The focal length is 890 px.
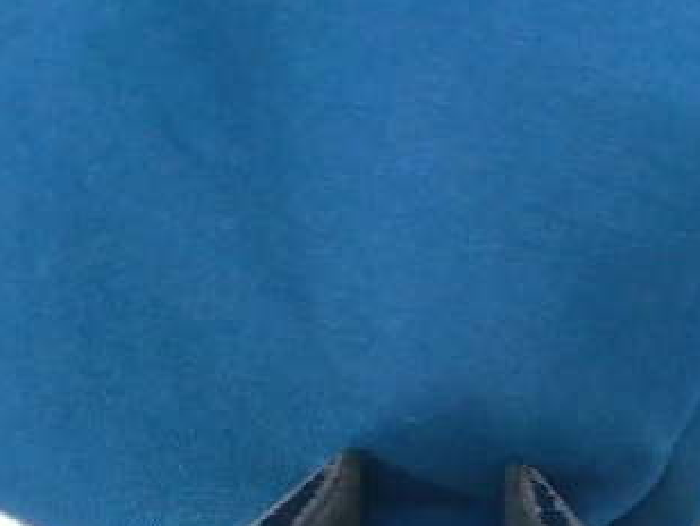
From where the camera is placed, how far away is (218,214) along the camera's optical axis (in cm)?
15.0

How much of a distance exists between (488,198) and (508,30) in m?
0.027

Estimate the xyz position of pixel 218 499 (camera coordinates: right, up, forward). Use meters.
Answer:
(-0.023, -0.042, 0.157)

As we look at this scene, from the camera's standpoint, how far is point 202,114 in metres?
0.152

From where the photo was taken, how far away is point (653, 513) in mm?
138

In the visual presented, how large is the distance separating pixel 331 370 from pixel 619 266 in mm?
49

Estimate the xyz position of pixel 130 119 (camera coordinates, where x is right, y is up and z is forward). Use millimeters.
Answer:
(-36, 23, 156)

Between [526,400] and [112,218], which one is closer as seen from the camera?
[526,400]

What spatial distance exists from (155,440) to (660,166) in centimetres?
9.7

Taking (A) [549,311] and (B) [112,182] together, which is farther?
(B) [112,182]

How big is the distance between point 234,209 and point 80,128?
1.20 inches

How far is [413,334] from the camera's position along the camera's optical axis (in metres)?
0.139

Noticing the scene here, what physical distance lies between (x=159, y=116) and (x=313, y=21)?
0.030m

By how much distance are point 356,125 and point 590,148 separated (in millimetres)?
37

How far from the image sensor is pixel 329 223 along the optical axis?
14.4cm

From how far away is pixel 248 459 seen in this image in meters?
0.152

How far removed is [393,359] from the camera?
14.0 centimetres

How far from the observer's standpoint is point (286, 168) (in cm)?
14.7

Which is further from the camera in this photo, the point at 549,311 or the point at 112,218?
the point at 112,218

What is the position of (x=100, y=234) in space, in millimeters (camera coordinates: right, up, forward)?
(-41, 4, 157)

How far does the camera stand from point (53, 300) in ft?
0.526
